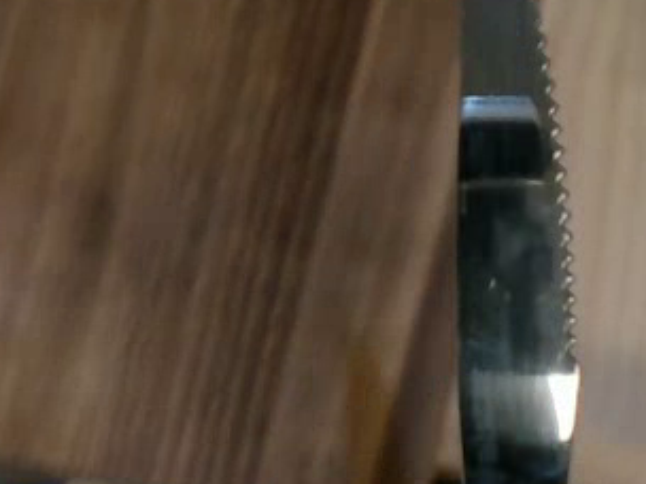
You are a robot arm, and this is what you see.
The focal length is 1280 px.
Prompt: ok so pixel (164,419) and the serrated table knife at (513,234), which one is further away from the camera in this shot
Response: pixel (164,419)

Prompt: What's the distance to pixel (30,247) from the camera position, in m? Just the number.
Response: 0.419

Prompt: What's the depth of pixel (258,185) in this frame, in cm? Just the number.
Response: 40.8

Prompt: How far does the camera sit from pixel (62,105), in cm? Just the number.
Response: 43.5

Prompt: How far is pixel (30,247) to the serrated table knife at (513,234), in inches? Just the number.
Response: 11.0

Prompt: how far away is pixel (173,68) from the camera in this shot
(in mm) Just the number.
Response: 429

